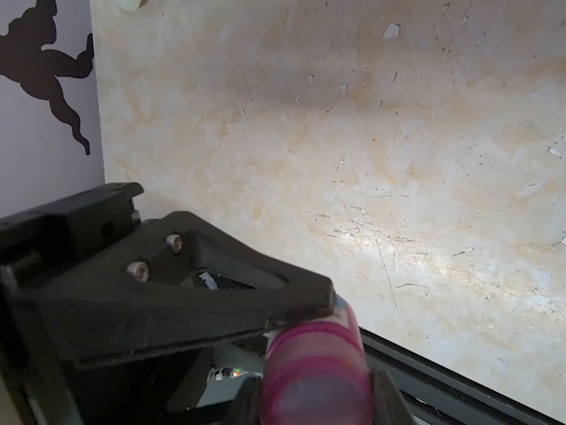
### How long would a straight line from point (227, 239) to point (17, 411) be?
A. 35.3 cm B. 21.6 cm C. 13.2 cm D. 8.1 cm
D. 8.1 cm

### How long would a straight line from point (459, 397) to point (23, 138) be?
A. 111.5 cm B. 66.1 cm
B. 66.1 cm

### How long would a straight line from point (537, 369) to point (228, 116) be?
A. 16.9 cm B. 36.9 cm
B. 36.9 cm

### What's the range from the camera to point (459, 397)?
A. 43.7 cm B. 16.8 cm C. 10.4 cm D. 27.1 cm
D. 27.1 cm

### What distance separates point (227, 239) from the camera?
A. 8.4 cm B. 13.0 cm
B. 13.0 cm

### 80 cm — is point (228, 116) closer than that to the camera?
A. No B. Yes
B. Yes

